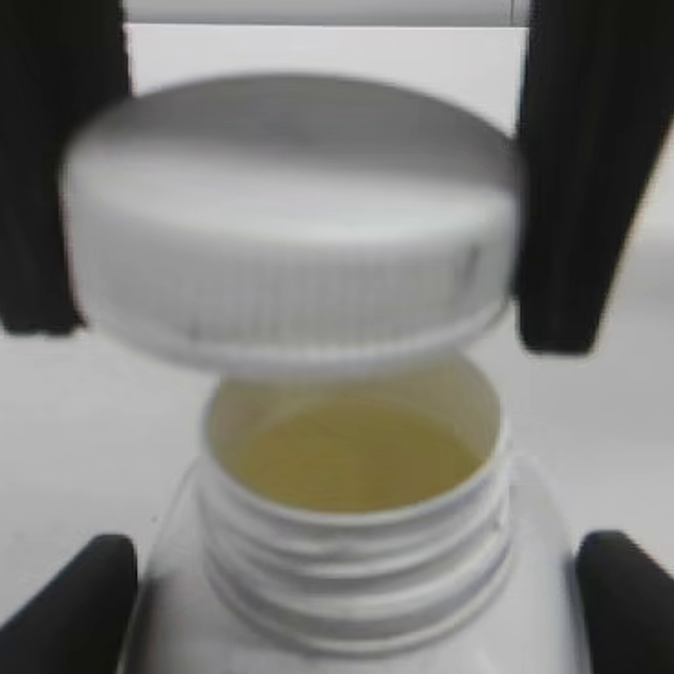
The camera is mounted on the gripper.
Prompt: how far the bottle at (x=356, y=632) from gripper fingers
(Unit: mm) A rough figure will do. Say it as you would aloud.
Response: thirty millimetres

